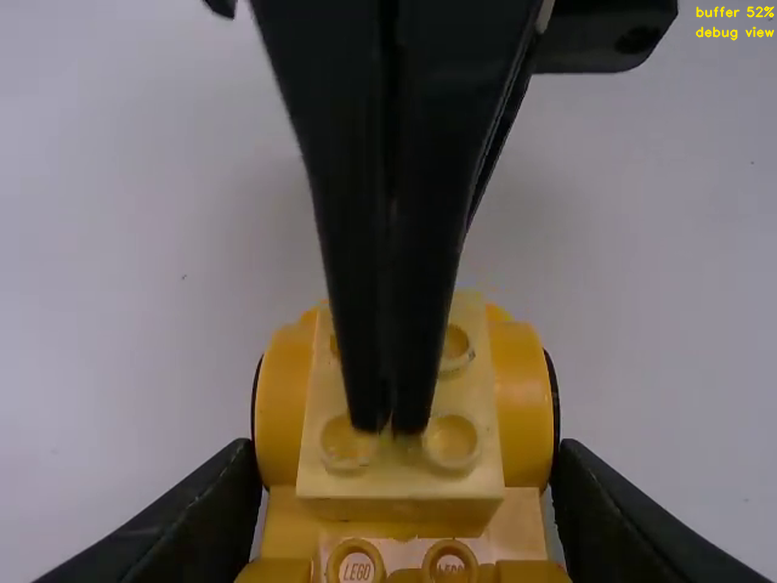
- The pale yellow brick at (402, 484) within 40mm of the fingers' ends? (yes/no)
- Yes
